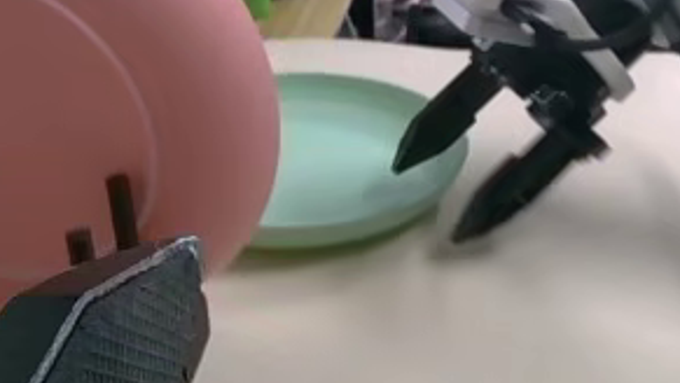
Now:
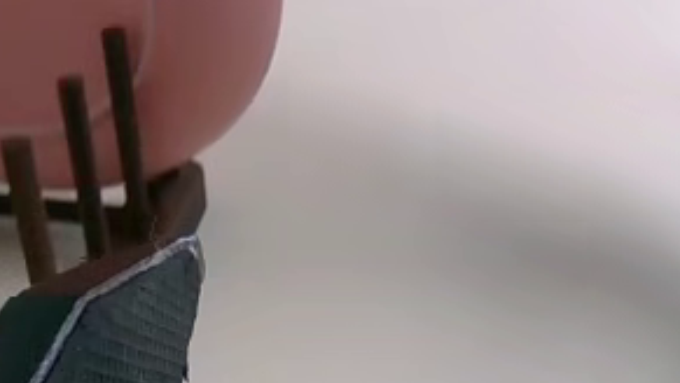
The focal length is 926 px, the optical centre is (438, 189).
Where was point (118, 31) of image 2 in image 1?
[122, 178]
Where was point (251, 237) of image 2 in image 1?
[255, 364]
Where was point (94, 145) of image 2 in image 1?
hidden
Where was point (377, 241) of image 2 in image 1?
[379, 363]
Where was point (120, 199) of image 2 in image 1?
hidden
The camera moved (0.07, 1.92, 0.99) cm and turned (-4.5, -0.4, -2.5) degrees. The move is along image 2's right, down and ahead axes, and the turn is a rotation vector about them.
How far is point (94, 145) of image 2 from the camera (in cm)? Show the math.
Match in image 1: hidden, so can't triangulate
Depth by eye ~ 32.8 cm
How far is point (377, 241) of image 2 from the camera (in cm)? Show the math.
Match in image 1: (379, 363)
Lens distortion: small
Without the rotation = (379, 363) rotated by (4.5, 0.4, 2.5) degrees = (380, 286)
Parallax in y = 286 - 241 = 45 px
Pixels from centre = 286 - 189 = 97 px
Depth = (focal length * move down - pixels from centre * move ahead) / parallax = (926 * 1.92 - 97 * 0.99) / 45 = (1777.92 - 96.03) / 45 = 1681.89 / 45 = 37.4 cm
